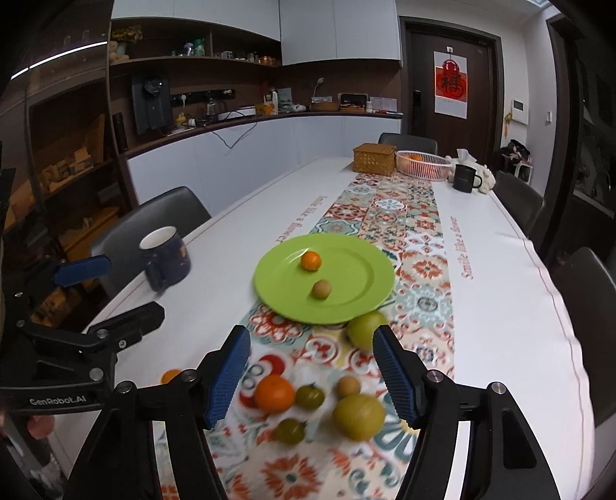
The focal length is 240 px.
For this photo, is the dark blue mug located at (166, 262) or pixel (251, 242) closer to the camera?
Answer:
the dark blue mug located at (166, 262)
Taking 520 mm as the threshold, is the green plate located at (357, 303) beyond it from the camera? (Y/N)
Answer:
N
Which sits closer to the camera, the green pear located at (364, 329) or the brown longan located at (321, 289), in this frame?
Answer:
the green pear
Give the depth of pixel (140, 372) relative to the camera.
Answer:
239 mm
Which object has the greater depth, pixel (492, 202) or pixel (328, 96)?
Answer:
pixel (328, 96)
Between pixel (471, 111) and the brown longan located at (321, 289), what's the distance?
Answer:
2428 mm
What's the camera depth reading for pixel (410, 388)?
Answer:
71 mm
